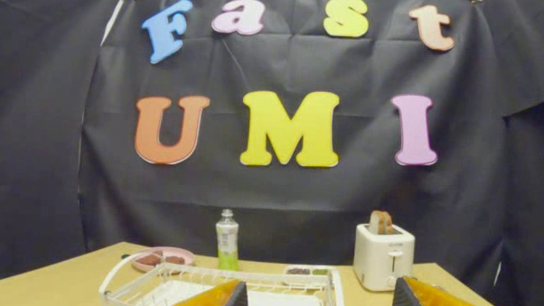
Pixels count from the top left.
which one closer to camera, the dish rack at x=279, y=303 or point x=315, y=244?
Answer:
the dish rack at x=279, y=303
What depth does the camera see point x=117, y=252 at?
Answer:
around 86.3 centimetres
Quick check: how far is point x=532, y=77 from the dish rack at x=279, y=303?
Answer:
around 113.1 centimetres
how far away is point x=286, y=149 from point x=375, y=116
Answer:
around 34.6 centimetres
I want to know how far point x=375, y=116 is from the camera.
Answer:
around 98.9 centimetres
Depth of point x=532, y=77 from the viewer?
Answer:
around 67.2 centimetres
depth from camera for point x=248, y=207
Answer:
around 99.8 centimetres
